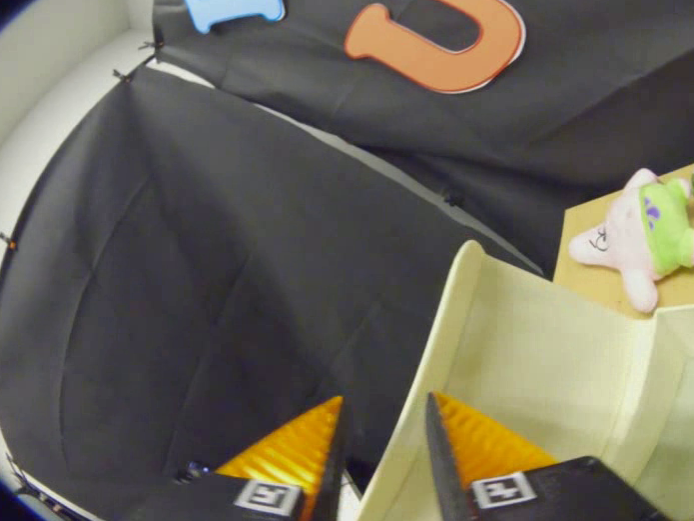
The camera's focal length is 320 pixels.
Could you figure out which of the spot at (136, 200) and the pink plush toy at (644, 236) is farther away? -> the spot at (136, 200)
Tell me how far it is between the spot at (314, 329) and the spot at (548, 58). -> 887mm
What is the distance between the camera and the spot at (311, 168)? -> 826mm
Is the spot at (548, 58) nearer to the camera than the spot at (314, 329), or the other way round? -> the spot at (548, 58)
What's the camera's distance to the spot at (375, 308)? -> 842mm
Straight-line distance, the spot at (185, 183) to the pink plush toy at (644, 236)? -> 1011mm
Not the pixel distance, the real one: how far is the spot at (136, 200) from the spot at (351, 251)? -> 642mm
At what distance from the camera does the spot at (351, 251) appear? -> 832mm
